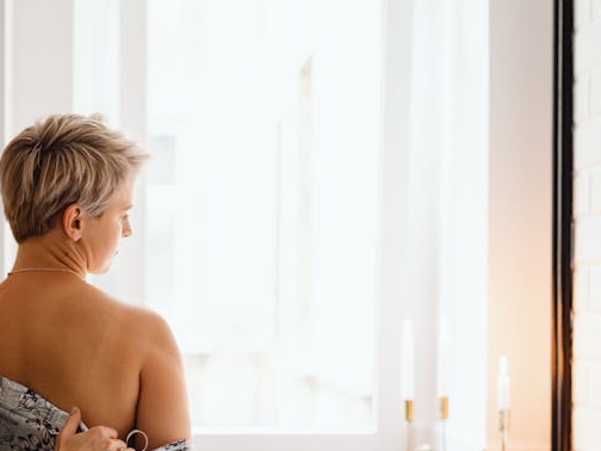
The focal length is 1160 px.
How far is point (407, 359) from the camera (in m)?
2.770
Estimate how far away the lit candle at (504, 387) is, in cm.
260.9
